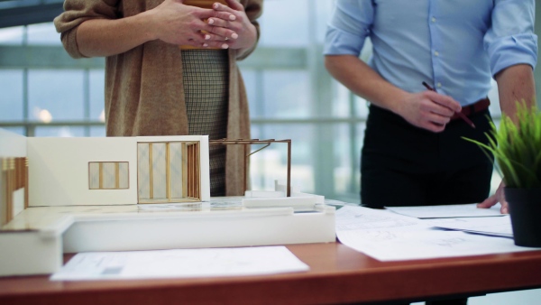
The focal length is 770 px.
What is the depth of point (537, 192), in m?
1.26
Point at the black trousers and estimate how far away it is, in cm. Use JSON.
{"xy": [423, 162], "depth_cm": 198.2}
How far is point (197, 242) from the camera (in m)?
1.29
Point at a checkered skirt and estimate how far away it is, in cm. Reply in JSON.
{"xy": [208, 106], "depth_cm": 186.4}
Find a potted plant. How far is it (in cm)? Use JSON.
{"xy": [520, 170], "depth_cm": 128.1}
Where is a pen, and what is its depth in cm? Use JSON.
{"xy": [458, 113], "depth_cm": 185.3}
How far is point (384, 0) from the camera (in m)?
2.02
